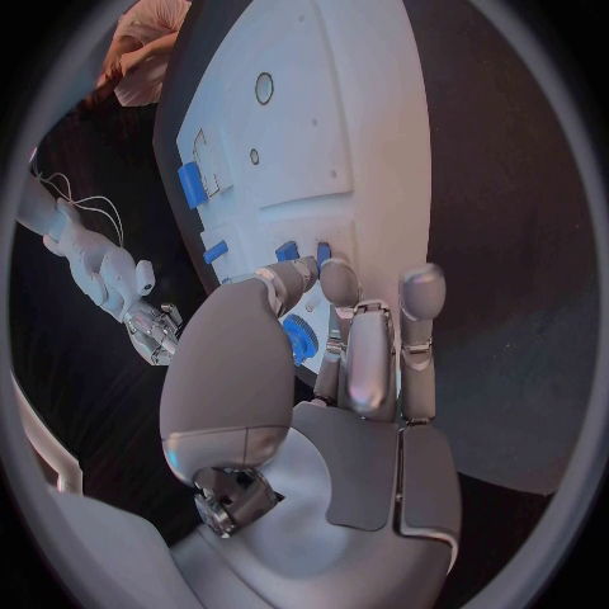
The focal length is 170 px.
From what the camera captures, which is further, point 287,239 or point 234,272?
point 234,272

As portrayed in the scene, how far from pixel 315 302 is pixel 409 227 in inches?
4.46

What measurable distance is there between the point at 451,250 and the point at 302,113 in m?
0.12

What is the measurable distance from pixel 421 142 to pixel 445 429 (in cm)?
25.2

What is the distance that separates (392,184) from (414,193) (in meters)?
0.01

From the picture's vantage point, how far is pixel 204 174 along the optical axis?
0.616 feet

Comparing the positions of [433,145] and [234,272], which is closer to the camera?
[433,145]

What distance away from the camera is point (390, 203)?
9.4 cm

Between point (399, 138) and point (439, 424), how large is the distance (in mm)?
251

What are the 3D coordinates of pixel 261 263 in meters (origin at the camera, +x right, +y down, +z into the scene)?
(-0.059, -0.043, 0.218)

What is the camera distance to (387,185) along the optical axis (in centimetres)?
9.0

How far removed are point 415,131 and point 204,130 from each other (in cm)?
21.1

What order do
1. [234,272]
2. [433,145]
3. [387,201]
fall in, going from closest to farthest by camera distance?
[433,145], [387,201], [234,272]

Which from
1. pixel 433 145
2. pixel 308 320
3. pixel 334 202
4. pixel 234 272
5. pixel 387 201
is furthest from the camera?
pixel 234 272

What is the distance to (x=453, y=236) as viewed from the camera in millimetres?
80

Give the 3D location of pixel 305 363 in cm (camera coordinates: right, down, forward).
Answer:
(-0.4, 8.5, 30.8)

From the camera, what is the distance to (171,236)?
0.54m

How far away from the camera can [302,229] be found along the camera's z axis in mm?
143

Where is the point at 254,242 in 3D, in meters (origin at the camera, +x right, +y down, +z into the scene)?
(-0.068, -0.063, 0.211)

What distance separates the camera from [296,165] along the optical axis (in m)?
0.11

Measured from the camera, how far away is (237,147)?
5.70 inches

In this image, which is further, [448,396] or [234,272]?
[234,272]

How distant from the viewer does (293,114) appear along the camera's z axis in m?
0.09
